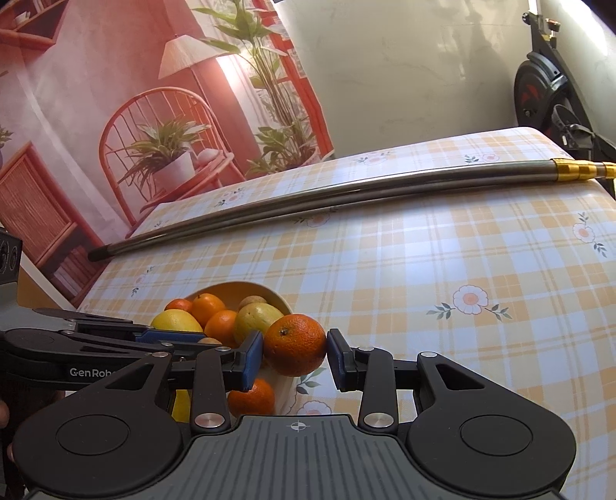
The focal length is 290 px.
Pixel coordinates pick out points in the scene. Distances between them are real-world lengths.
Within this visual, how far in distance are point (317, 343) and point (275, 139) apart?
42.26 inches

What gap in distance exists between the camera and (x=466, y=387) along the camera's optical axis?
6.9cm

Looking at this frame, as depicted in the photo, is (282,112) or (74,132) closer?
(74,132)

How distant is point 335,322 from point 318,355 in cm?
12.3

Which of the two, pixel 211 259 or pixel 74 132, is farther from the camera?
pixel 74 132

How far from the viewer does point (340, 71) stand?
3.607ft

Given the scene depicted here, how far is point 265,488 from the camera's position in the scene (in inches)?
1.53

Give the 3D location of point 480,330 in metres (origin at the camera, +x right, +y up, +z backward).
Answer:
(0.142, -0.048, -0.184)

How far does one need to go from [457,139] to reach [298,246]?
341 millimetres

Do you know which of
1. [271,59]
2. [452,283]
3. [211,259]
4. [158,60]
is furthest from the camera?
[271,59]

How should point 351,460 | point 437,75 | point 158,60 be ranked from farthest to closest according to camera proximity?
point 437,75
point 158,60
point 351,460

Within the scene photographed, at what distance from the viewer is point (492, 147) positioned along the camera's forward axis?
34.5cm

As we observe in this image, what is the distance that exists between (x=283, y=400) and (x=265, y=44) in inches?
46.76

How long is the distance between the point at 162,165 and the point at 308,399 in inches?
32.83

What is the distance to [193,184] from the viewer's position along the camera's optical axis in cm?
87.2

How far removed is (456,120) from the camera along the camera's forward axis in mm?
1118

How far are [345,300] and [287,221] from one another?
0.17 metres

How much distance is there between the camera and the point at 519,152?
0.31 m

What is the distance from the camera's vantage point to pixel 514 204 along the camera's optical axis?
0.25 metres

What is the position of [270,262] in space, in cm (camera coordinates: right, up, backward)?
(-2.9, 0.7, -34.2)

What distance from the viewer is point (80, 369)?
102 millimetres

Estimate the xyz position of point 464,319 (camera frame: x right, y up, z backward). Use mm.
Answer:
(134, -40, -197)

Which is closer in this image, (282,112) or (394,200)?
(394,200)
